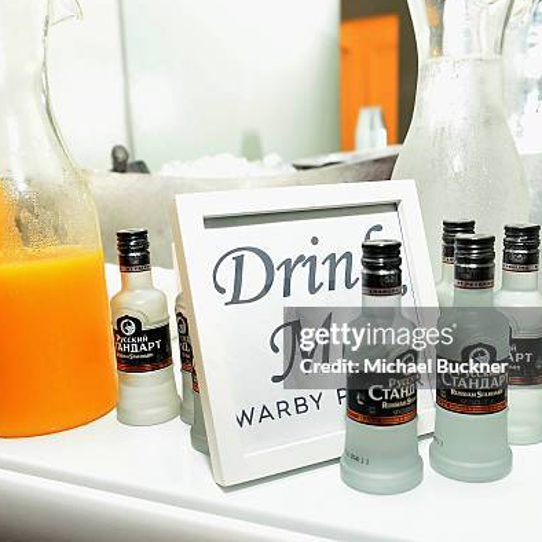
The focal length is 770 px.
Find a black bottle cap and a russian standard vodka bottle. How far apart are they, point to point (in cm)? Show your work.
Black bottle cap: at (381, 267), depth ≈ 31.3 cm
Russian standard vodka bottle: at (381, 391), depth ≈ 32.0 cm
Gap in the image plane ≈ 5.2 cm
Depth gap = 32.0 - 31.3 = 0.7 cm
Distance = √(gap in the image plane² + depth gap²) = √(5.2² + 0.7²) = 5.2 cm
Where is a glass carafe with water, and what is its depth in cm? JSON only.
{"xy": [539, 121], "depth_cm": 50.0}
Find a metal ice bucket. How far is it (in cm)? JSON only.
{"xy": [163, 191], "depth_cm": 58.5}
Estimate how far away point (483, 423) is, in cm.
32.8
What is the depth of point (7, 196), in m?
0.395
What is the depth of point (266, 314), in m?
0.358
